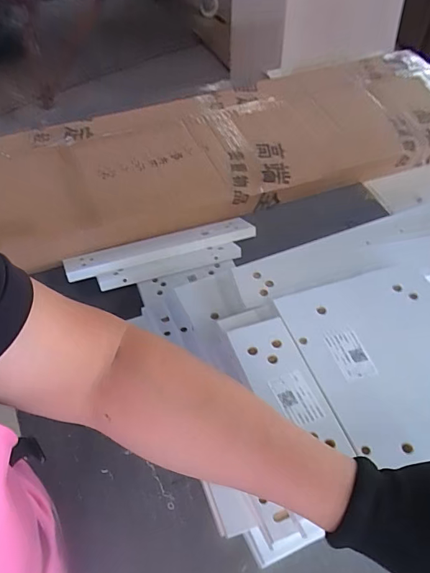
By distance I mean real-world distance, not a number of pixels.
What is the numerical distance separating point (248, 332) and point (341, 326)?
0.359ft

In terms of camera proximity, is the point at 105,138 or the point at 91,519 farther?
the point at 105,138

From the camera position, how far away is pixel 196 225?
83.0 cm

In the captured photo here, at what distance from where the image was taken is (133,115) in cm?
95.7

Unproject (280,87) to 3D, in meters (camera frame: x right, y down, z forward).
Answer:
(0.149, -0.454, 1.089)

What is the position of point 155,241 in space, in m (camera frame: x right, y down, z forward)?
(-0.117, -0.077, 0.784)

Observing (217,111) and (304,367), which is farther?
(217,111)

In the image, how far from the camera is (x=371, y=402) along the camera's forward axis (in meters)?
0.422

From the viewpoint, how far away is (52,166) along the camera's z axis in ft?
2.757

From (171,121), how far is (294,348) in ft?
2.214

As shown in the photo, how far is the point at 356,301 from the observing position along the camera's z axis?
0.504 meters

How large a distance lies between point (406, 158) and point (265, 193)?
1.095ft

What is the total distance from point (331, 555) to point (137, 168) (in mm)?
767

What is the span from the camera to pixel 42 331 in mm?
212

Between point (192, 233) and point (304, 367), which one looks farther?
point (192, 233)

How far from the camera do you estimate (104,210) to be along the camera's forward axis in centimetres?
77.3

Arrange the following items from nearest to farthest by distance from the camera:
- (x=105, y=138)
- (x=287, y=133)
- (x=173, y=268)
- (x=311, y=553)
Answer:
1. (x=311, y=553)
2. (x=173, y=268)
3. (x=105, y=138)
4. (x=287, y=133)

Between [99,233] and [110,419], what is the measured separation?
1.811 feet

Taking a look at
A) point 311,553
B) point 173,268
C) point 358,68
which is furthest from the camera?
point 358,68

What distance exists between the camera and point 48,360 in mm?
214

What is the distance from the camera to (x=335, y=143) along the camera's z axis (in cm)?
100.4

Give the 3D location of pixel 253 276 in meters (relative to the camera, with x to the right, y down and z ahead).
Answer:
(0.050, -0.007, 0.572)

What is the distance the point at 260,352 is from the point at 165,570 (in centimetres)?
33.0
